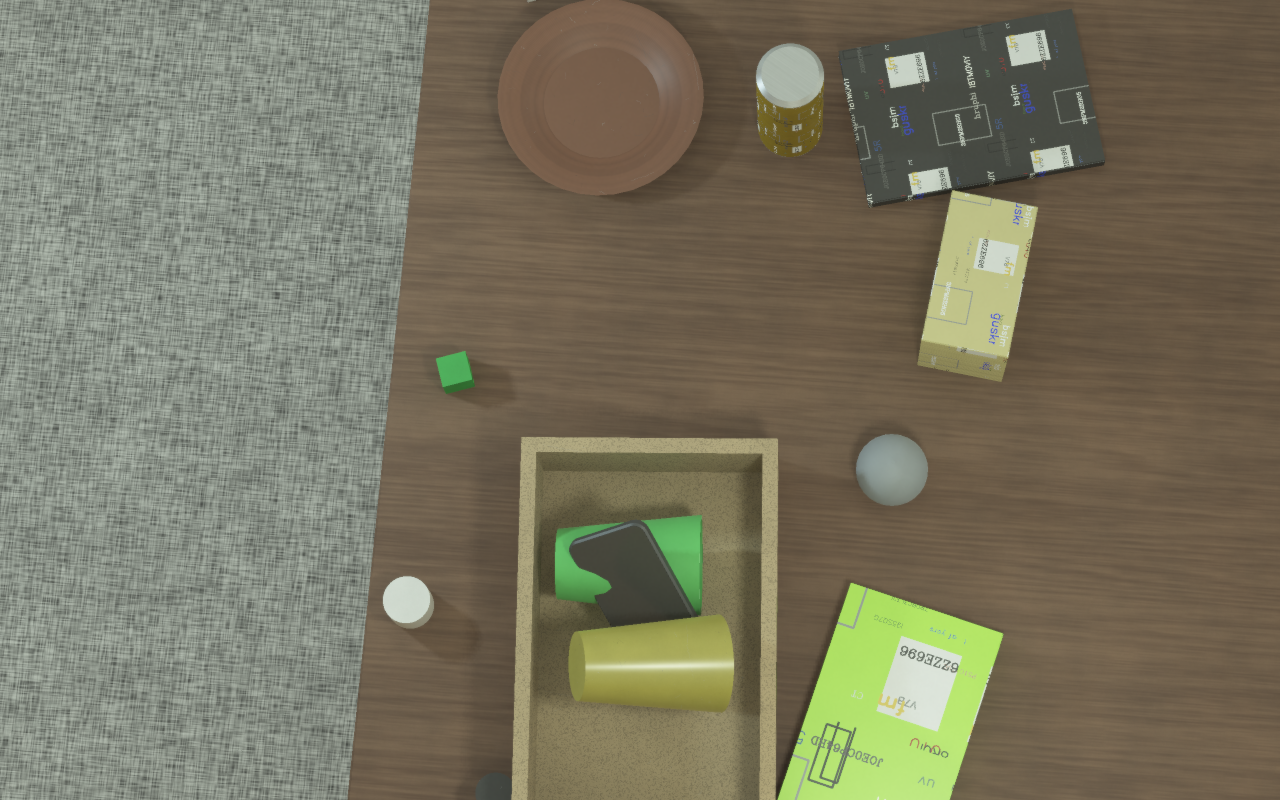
So how far away from us is the cup located at (655, 664) in this picture? Measure in metres. Answer: 2.31 meters
Estimate the camera's range to the can located at (790, 99). Measure in metres. Answer: 2.40 meters
The cylinder located at (408, 602) is how far from the camera? Measure in metres. Answer: 2.43 meters
What depth does the camera see the surface at (663, 753) at? Measure in metres. Answer: 2.42 meters
Looking at this photo, what's the depth of the plate located at (600, 97)? Measure in metres. Answer: 2.54 meters
I want to know how far the surface at (1046, 79) is from the camera. Measure in metres. Answer: 2.52 meters
What's the distance from my viewpoint to the surface at (458, 38)? Measure in metres. Answer: 2.57 meters
